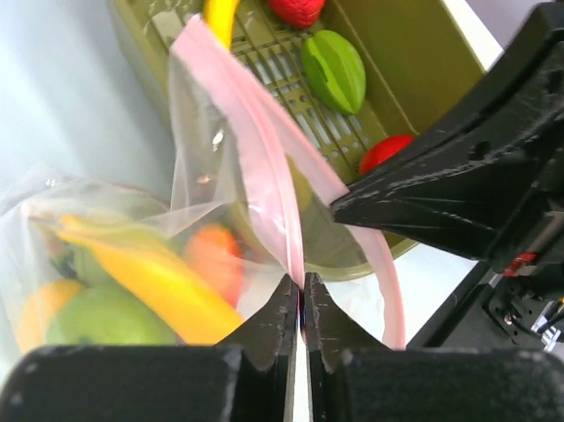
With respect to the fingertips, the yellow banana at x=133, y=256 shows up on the left side of the frame.
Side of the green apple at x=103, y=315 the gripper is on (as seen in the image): right
